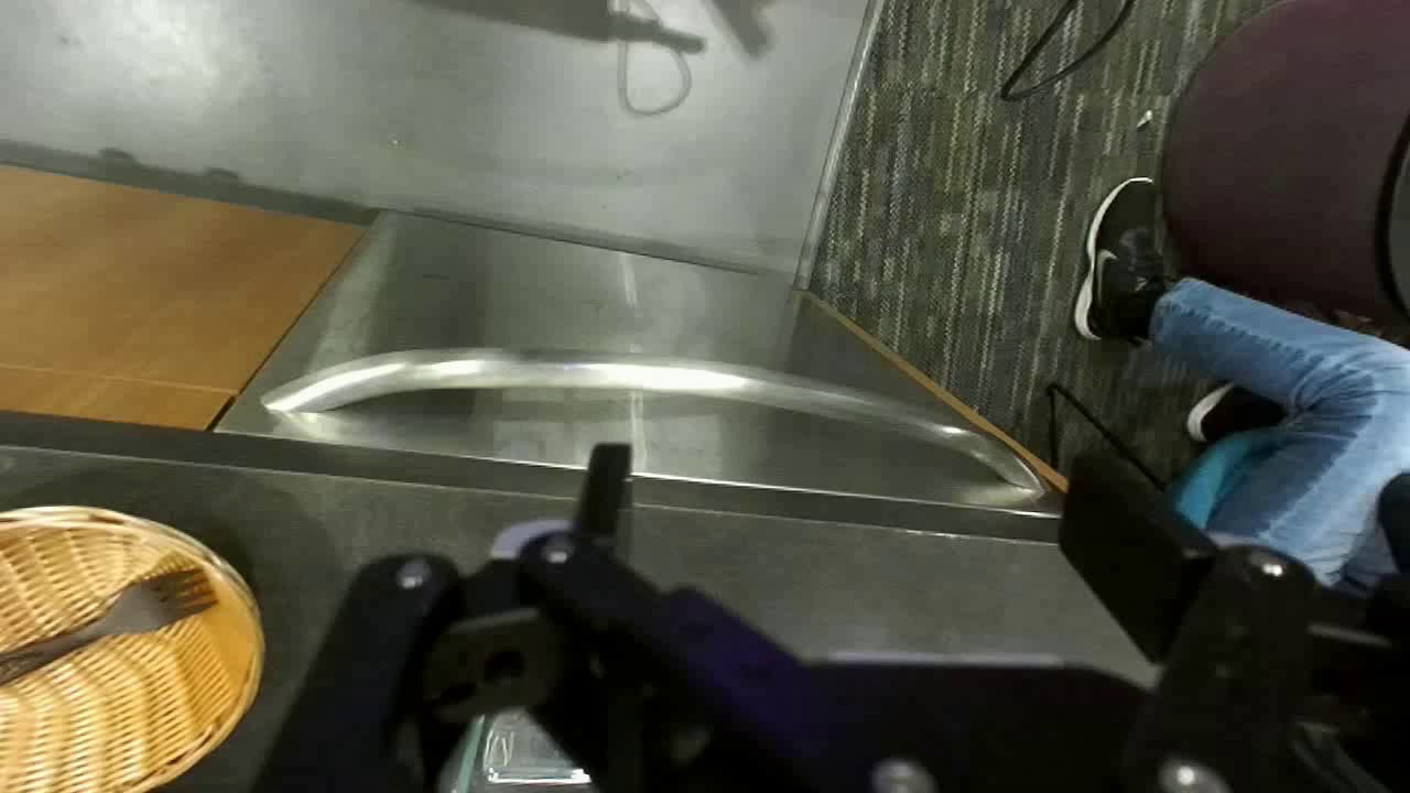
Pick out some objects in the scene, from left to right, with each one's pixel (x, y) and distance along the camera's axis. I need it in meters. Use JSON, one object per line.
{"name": "wicker basket", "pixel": [126, 714], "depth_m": 0.407}
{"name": "gray fork", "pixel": [152, 604], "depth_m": 0.397}
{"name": "stainless steel dishwasher", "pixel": [435, 336], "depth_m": 0.657}
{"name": "black sneaker", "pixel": [1125, 279], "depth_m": 1.477}
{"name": "black sneaker", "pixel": [1228, 410], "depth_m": 1.610}
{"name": "maroon chair", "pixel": [1286, 174], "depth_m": 1.251}

